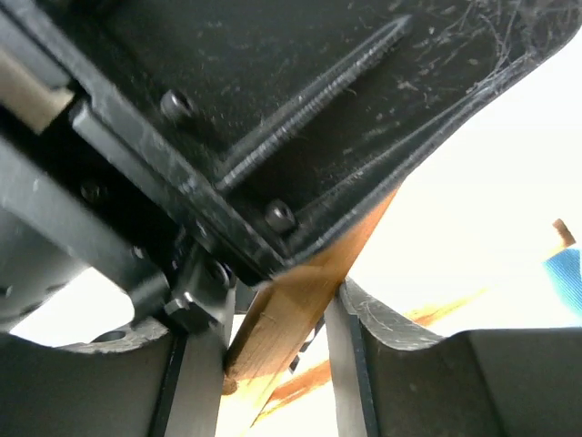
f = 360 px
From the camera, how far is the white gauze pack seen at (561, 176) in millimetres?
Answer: I can't see the white gauze pack here.
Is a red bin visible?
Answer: Nope
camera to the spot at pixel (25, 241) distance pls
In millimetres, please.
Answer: 83 millimeters
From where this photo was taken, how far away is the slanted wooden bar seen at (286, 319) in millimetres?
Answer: 112 millimeters
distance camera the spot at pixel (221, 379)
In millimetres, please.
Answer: 108 millimeters
